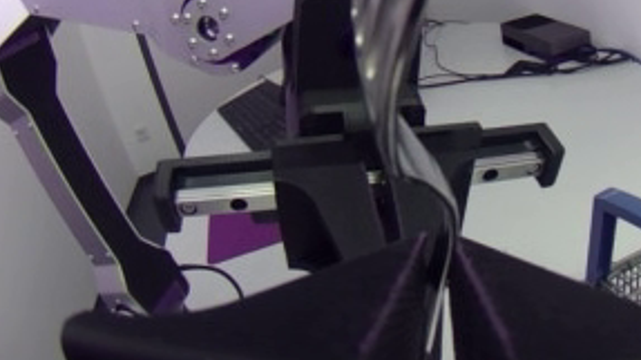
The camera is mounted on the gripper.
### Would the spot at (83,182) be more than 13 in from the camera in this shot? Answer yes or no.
yes

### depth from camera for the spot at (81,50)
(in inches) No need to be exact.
103 in

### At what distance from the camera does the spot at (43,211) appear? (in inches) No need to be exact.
72 in

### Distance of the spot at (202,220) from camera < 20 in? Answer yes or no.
no

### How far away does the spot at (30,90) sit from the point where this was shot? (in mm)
379 mm

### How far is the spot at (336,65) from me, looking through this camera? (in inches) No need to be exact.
7 in

